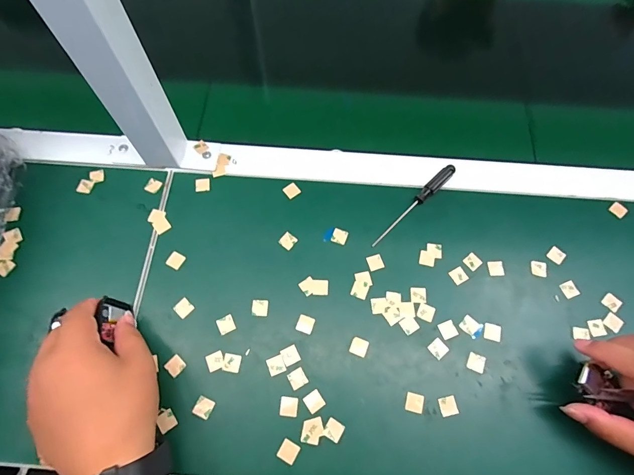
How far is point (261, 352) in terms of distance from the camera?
352 millimetres

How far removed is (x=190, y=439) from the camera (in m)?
0.321

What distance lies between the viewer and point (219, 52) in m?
0.851

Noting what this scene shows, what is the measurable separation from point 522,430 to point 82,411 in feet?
1.179

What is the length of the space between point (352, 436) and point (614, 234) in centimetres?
35.6

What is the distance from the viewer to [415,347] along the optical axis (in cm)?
35.6

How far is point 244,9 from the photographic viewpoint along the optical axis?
2.375ft

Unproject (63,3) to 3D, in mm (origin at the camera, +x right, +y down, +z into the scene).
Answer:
(-170, -158, 248)

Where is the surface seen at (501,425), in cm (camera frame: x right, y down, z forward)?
(16.6, 17.0, 33.3)

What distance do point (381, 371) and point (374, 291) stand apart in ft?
0.253

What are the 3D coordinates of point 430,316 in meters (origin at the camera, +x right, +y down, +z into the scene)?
(0.112, 0.079, 0.367)

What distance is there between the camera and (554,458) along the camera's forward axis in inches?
12.78

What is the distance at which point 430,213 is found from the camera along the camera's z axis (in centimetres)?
40.6

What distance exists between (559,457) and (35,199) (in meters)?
0.585

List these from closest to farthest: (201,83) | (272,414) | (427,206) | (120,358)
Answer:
(120,358) → (272,414) → (427,206) → (201,83)

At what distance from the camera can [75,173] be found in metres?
0.424

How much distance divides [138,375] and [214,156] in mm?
250

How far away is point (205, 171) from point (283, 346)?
217 mm

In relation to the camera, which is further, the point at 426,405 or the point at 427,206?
the point at 427,206

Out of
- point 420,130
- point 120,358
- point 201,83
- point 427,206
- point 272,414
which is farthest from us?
point 201,83

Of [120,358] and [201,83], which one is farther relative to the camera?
[201,83]

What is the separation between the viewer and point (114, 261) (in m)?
0.391

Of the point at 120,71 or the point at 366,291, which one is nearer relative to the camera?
the point at 120,71
